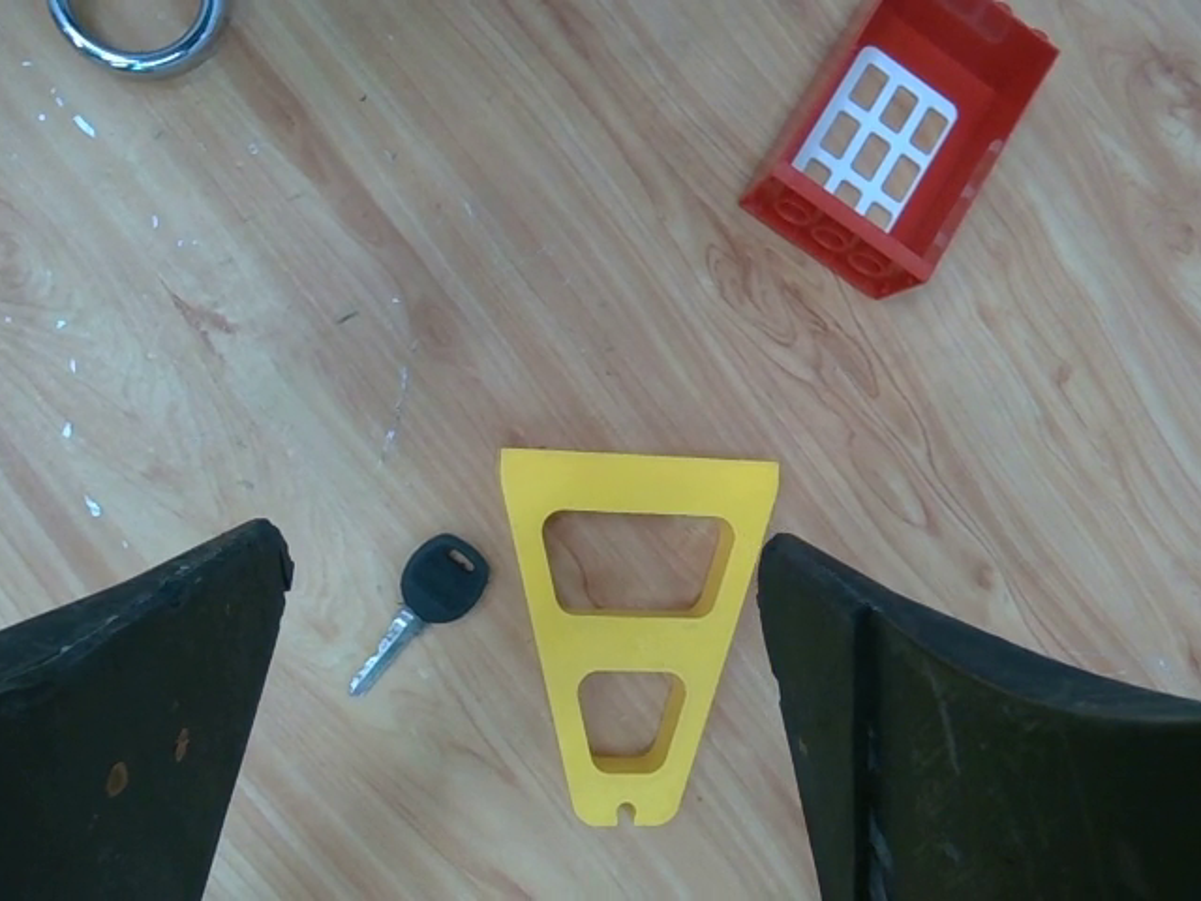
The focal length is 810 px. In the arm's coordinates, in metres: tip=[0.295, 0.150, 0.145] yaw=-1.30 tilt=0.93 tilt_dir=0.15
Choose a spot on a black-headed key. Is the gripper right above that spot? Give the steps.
Black-headed key: at (445, 571)
Going straight down, the gripper lands at: (475, 515)
Error right in the image ≈ -0.010 m
Error up in the image ≈ -0.019 m
Image right, in the arm's axes = (cos(yaw), sin(yaw)) = (cos(-1.30), sin(-1.30)) = (0.267, -0.964)
Image up, in the arm's axes = (-sin(yaw), cos(yaw)) = (0.964, 0.267)
Move = error right · image right + error up · image up = -0.010 · (0.267, -0.964) + (-0.019) · (0.964, 0.267) = (-0.021, 0.005) m
Goal = tip + move = (0.295, 0.150) + (-0.021, 0.005) = (0.274, 0.155) m
Distance to move = √((-0.021)² + 0.005²) = 0.022 m
Lined up (within 0.02 m)? 0.022 ≥ 0.02, so no
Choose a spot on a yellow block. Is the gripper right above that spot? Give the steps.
Yellow block: at (672, 642)
Going straight down, the gripper lands at: (475, 515)
Error right in the image ≈ 0.065 m
Error up in the image ≈ -0.043 m
Image right, in the arm's axes = (cos(yaw), sin(yaw)) = (cos(-1.30), sin(-1.30)) = (0.267, -0.964)
Image up, in the arm's axes = (-sin(yaw), cos(yaw)) = (0.964, 0.267)
Move = error right · image right + error up · image up = 0.065 · (0.267, -0.964) + (-0.043) · (0.964, 0.267) = (-0.024, -0.074) m
Goal = tip + move = (0.295, 0.150) + (-0.024, -0.074) = (0.271, 0.076) m
Distance to move = √((-0.024)² + (-0.074)²) = 0.078 m
Lined up (within 0.02 m)? 0.078 ≥ 0.02, so no
